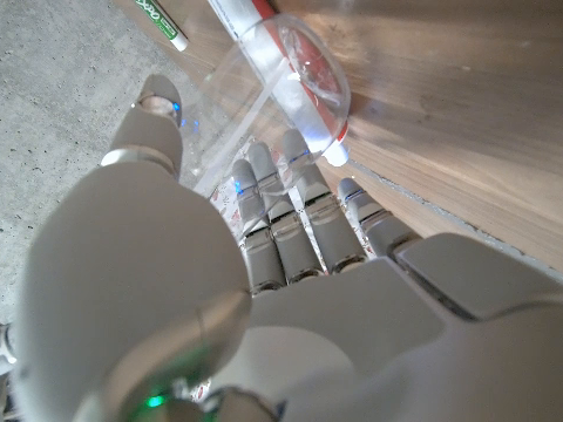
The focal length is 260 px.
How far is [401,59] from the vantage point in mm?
116

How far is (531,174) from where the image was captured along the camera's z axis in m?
0.120

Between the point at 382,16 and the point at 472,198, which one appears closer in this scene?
the point at 382,16

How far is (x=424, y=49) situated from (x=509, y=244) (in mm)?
155

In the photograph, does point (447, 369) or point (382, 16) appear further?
point (382, 16)

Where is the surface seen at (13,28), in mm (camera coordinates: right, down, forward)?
(-523, -326, 479)

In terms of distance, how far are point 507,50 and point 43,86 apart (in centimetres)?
77.1

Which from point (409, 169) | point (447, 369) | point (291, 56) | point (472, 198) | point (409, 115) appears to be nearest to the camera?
point (447, 369)

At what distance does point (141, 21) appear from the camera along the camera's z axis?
49.5cm

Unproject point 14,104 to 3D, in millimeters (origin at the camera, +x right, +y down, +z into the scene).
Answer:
(-574, -209, 524)

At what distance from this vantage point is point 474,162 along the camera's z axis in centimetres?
14.1

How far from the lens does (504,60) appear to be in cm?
8.7

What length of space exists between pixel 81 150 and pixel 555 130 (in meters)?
0.815

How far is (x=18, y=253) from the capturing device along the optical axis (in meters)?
0.649

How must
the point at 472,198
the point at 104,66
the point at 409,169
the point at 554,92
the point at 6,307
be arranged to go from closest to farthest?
1. the point at 554,92
2. the point at 472,198
3. the point at 409,169
4. the point at 104,66
5. the point at 6,307

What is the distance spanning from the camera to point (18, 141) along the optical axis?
55.2 centimetres

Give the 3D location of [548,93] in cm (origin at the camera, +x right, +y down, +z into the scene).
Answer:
(8.0, -3.3, 8.7)

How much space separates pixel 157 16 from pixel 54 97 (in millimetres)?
451

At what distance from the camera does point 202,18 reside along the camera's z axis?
24.0cm

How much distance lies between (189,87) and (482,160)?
0.743 metres

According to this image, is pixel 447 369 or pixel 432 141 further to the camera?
pixel 432 141

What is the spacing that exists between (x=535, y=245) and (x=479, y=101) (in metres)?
0.114

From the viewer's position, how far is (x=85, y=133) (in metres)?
0.619
